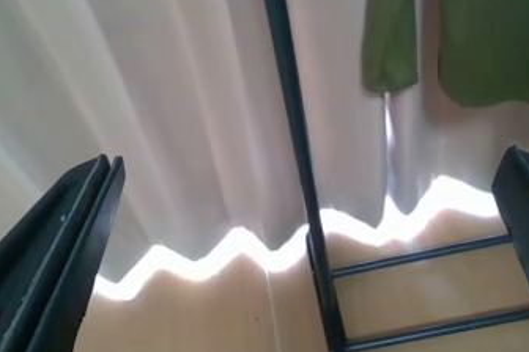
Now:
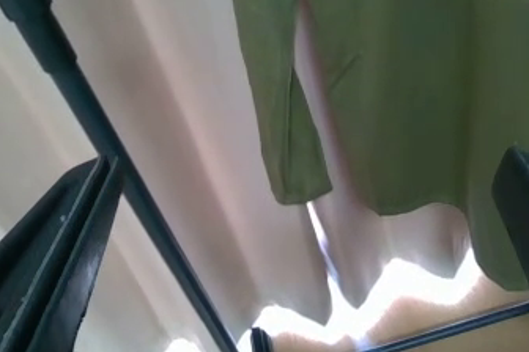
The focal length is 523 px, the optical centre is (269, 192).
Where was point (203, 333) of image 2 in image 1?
[264, 222]
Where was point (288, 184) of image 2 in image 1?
[385, 70]
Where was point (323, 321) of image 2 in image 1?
[374, 224]
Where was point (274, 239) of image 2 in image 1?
[347, 136]
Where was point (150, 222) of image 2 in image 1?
[287, 69]
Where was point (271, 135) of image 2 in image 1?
[380, 19]
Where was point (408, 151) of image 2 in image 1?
[507, 37]
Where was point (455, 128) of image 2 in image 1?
out of view
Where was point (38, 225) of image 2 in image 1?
on the gripper
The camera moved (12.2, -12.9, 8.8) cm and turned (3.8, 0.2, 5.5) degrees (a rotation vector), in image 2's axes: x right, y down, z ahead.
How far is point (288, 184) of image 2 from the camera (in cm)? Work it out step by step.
In image 1: (385, 70)
Lens distortion: small
Without the rotation = (385, 70) rotated by (-3.8, -0.2, -5.5) degrees = (371, 96)
Shift in y = 96 - 184 = -88 px
Pixels from centre = 96 - 192 = -96 px
Depth = (focal length × move down - pixels from centre × move ahead) / shift = (523 × (-12.9) - (-96) × 8.8) / (-88) = (-6746.7 - (-844.8)) / (-88) = -5901.9 / (-88) = 67.1 cm
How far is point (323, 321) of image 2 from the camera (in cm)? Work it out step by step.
In image 1: (374, 224)
Lens distortion: small
Without the rotation = (374, 224) rotated by (-3.8, -0.2, -5.5) degrees = (377, 249)
Shift in y = 249 - 321 = -72 px
Pixels from centre = 249 - 192 = 57 px
Depth = (focal length × move down - pixels from centre × move ahead) / shift = (523 × (-12.9) - 57 × 8.8) / (-72) = (-6746.7 - 501.6) / (-72) = -7248.3 / (-72) = 100.7 cm
